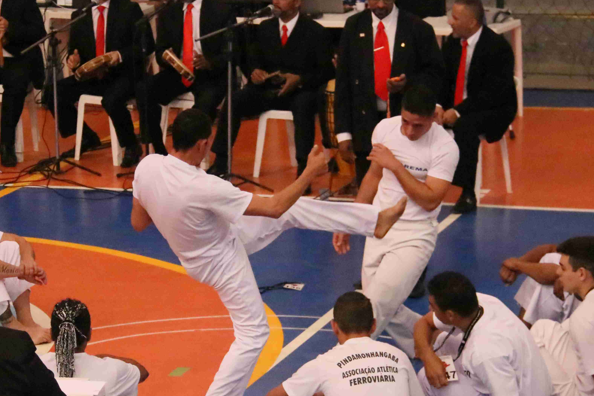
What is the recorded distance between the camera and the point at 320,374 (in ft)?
32.4

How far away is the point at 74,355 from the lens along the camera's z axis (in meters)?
9.68

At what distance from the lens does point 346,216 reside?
11811 mm

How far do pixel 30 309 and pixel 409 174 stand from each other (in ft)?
9.06

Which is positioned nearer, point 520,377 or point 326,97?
point 520,377

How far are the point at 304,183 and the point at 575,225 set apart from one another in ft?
24.5

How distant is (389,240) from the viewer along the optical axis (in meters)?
13.0

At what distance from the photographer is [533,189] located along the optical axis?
20.2 metres

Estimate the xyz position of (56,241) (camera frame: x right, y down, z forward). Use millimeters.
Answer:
(-1767, 319, 17518)

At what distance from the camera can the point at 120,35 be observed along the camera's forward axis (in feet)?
70.8

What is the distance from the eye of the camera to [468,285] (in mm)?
10109

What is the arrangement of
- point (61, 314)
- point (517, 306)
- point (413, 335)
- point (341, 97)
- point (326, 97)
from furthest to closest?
point (326, 97)
point (341, 97)
point (517, 306)
point (413, 335)
point (61, 314)

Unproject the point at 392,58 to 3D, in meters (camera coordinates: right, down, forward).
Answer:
(0.71, -1.04, 17.87)

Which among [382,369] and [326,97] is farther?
[326,97]

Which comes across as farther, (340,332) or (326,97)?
(326,97)

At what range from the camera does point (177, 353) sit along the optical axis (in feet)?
44.0

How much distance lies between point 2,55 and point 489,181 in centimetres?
458

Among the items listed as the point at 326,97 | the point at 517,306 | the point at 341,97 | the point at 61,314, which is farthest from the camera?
the point at 326,97

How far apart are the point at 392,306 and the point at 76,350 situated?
3375 mm

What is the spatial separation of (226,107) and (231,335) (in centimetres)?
729

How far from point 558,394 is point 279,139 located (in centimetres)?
1384

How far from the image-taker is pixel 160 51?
21219mm

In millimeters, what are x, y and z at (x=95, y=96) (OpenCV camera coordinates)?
(-1848, -932, 21866)
